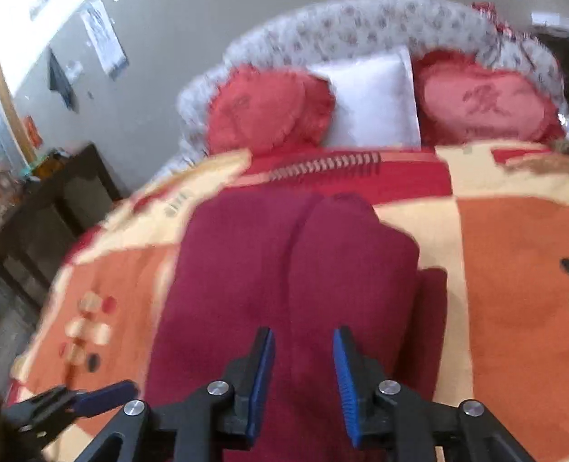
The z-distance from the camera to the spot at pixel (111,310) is 31.5 cm.
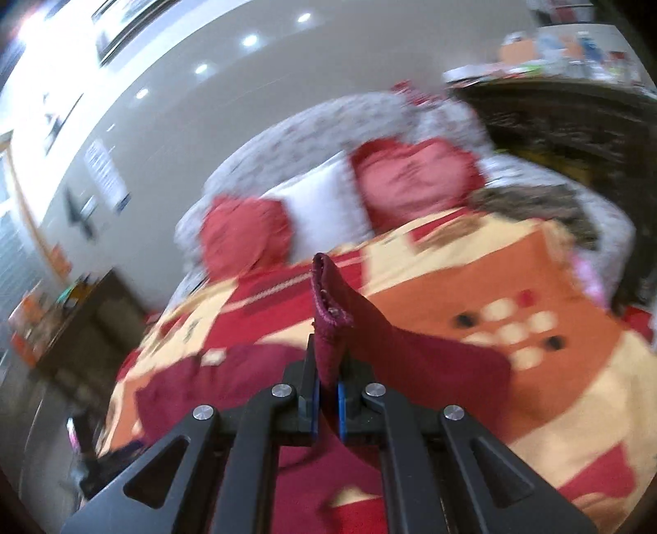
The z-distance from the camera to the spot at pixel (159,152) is 102.3 cm.
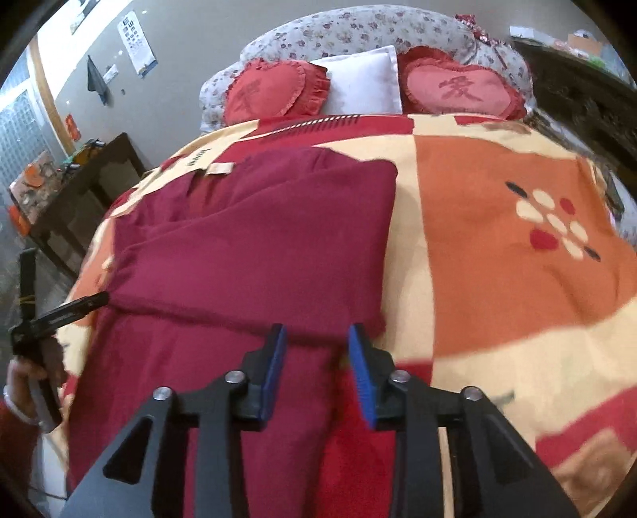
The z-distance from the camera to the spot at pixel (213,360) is 17.6 cm.
